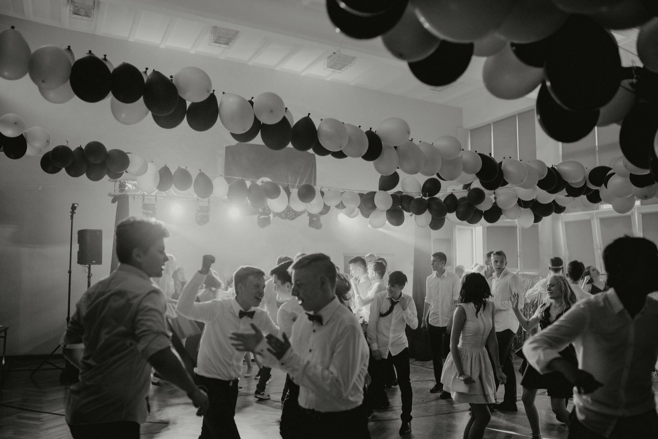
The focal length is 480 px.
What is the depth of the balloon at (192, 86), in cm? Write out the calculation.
Opposite edges: (173, 83), (211, 83)
True span ≈ 31.1 cm
Span in the image = 211 - 173 = 38 px
Depth = focal length × true span / span in the image = 480 × 31.1 / 38 = 392.8 cm
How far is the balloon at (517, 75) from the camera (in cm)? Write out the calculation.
Opposite edges: (486, 58), (533, 90)
True span ≈ 30.8 cm
Span in the image = √((533 - 486)² + (90 - 58)²) = 57 px
Depth = focal length × true span / span in the image = 480 × 30.8 / 57 = 259.4 cm
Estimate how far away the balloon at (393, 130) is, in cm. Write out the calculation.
Opposite edges: (376, 131), (410, 131)
True span ≈ 35.5 cm
Span in the image = 410 - 376 = 34 px
Depth = focal length × true span / span in the image = 480 × 35.5 / 34 = 501.2 cm
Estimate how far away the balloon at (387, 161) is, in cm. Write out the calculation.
Opposite edges: (394, 148), (379, 173)
True span ≈ 31.6 cm
Span in the image = √((394 - 379)² + (173 - 148)²) = 29 px
Depth = focal length × true span / span in the image = 480 × 31.6 / 29 = 523.0 cm
